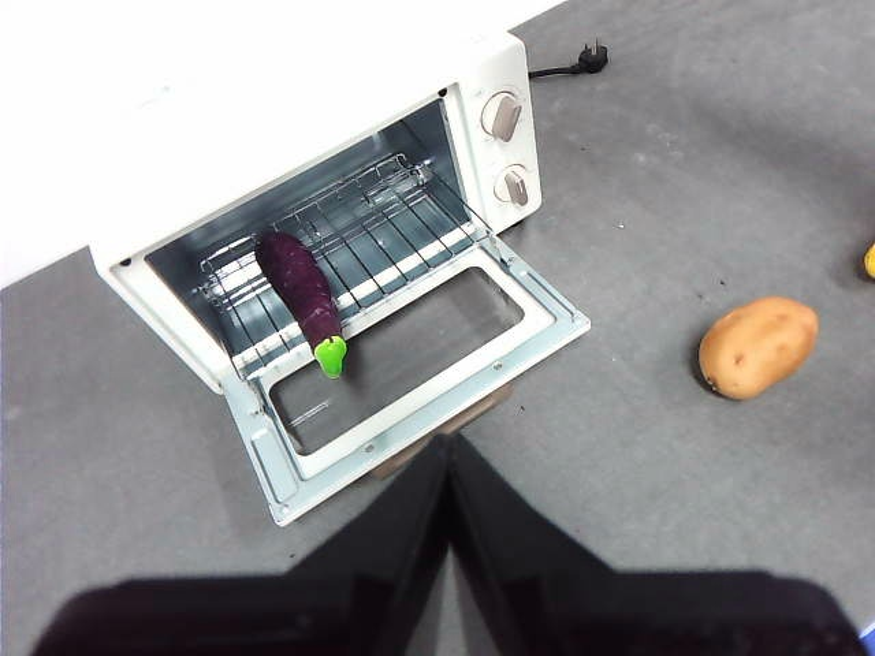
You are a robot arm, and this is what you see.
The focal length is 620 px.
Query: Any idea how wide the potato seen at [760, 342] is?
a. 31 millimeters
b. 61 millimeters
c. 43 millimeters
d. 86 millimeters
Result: b
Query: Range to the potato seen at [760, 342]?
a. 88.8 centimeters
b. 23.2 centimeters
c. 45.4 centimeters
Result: c
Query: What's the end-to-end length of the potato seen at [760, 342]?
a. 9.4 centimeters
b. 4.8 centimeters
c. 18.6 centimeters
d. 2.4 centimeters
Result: a
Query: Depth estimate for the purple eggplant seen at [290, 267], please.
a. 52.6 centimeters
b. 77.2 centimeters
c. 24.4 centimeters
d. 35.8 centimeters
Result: a
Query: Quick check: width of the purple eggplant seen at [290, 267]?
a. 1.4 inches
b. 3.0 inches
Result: a
